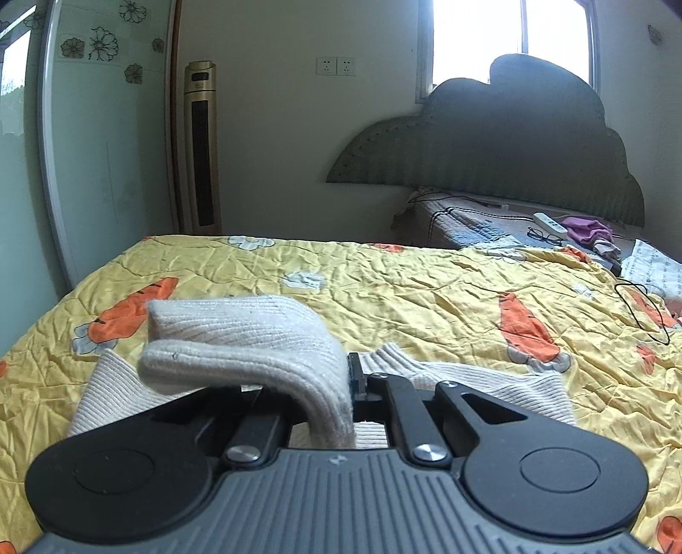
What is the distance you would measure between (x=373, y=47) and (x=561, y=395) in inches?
56.81

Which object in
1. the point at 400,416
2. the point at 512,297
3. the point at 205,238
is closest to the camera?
the point at 400,416

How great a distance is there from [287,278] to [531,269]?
526 millimetres

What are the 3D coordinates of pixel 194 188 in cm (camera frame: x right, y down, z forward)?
(-58.5, -38.9, 117.1)

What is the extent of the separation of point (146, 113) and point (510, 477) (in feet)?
4.82

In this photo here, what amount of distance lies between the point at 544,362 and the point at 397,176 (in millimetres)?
1173

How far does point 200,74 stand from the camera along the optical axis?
37.67 inches

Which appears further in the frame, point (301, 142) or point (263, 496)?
point (301, 142)

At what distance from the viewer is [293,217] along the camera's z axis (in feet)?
4.75

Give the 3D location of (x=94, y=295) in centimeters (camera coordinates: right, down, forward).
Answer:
(-41.2, 2.0, 42.5)

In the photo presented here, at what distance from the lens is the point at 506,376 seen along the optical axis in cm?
31.3

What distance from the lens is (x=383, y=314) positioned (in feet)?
1.47

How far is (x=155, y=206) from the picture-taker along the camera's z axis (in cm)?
121.6

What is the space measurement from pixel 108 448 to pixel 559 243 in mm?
1188

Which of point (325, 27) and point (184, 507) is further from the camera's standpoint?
point (325, 27)

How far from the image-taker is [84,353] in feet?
1.00

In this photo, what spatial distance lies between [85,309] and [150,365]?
18.99 inches

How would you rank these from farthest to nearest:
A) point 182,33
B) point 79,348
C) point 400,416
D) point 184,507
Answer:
point 182,33 → point 79,348 → point 400,416 → point 184,507

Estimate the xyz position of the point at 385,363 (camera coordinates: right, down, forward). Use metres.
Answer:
(0.053, 0.089, 0.345)

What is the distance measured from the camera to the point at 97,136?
74.3 centimetres

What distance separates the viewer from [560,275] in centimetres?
60.3

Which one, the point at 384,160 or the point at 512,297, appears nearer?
the point at 512,297

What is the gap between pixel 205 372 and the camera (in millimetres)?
79
